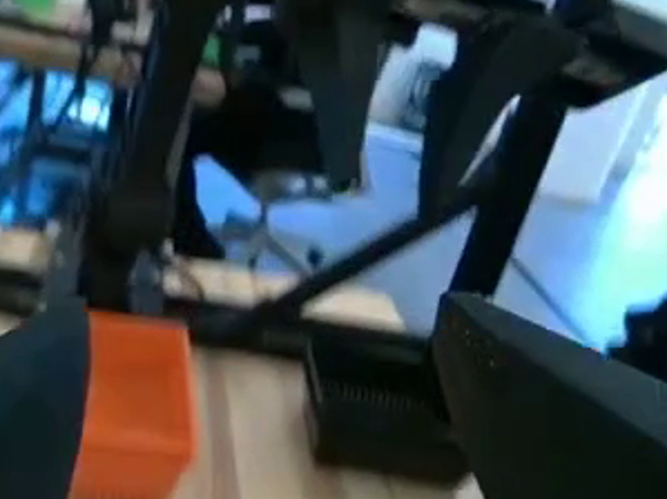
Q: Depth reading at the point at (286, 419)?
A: 67.1cm
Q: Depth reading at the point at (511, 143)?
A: 70.8cm
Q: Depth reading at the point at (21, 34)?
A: 189.6cm
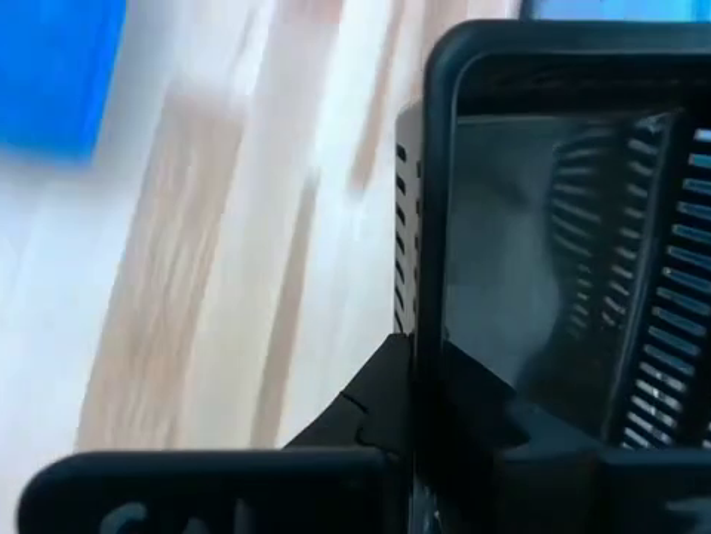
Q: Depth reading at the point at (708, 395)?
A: 15.5cm
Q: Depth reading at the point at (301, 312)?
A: 30.6cm
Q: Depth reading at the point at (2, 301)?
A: 24.1cm
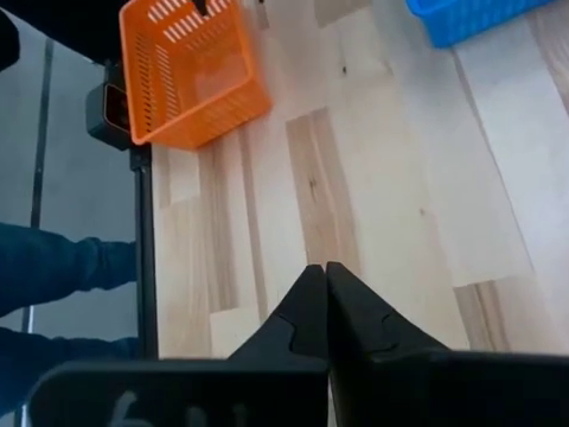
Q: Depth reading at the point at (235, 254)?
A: 30.6cm
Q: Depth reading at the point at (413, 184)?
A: 25.8cm
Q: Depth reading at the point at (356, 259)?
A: 26.2cm
